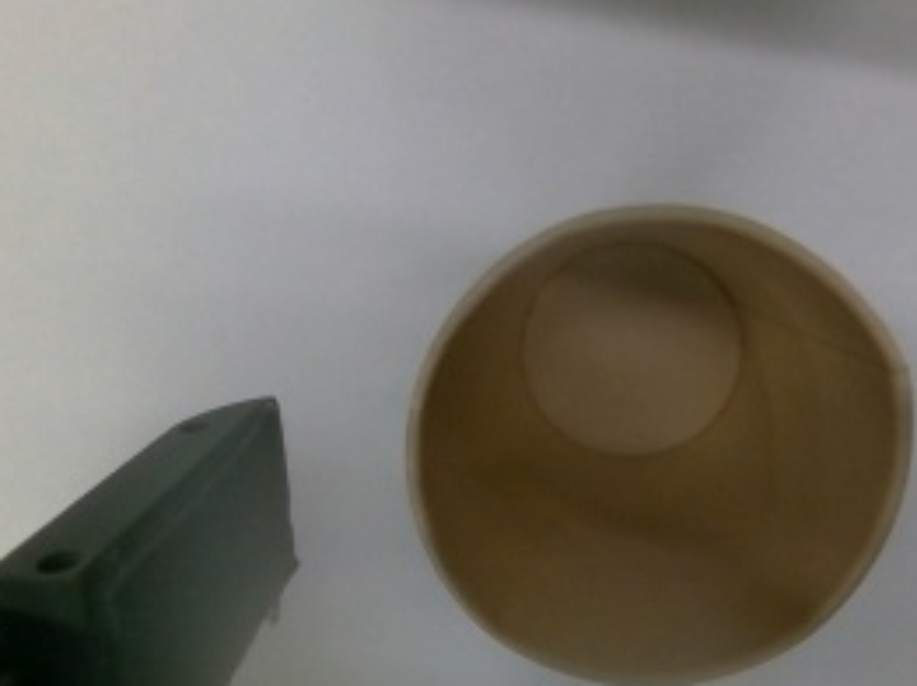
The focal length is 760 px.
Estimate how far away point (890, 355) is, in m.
0.104
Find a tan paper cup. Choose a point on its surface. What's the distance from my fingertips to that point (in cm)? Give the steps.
Where the fingertips would meet: pixel (619, 425), depth ≈ 11.2 cm
Tan paper cup: pixel (659, 446), depth ≈ 19.0 cm
Forward = object depth − fingertip depth = 19.0 − 11.2 = 7.8 cm
Right of the fingertips ≈ 1.6 cm
Down from the fingertips ≈ 1.0 cm
Total distance = √(forward² + right² + down²) = √(7.8² + 1.6² + 1.0²) = 8.0 cm
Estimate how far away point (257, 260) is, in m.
0.185
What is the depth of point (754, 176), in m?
0.174
